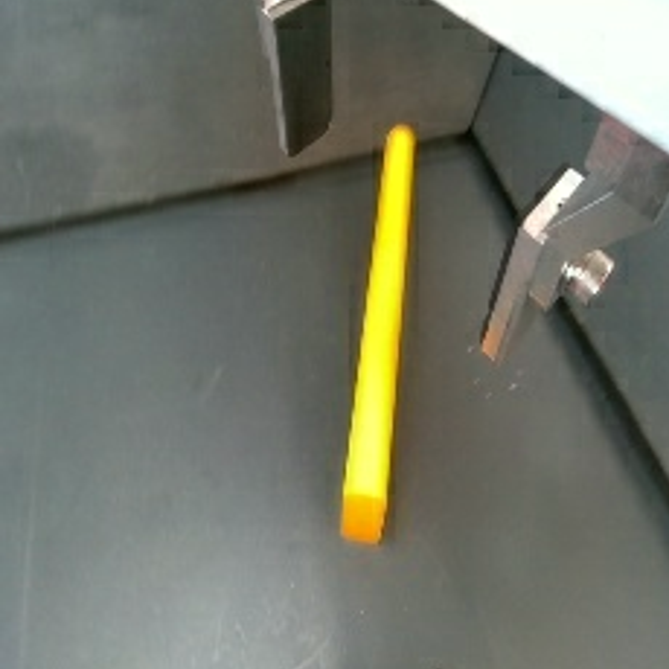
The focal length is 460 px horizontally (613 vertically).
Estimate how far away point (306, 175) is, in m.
0.277
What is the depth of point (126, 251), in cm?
24.2
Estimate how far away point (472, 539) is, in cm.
18.3
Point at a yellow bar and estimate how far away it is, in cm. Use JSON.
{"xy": [367, 461], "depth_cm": 15.4}
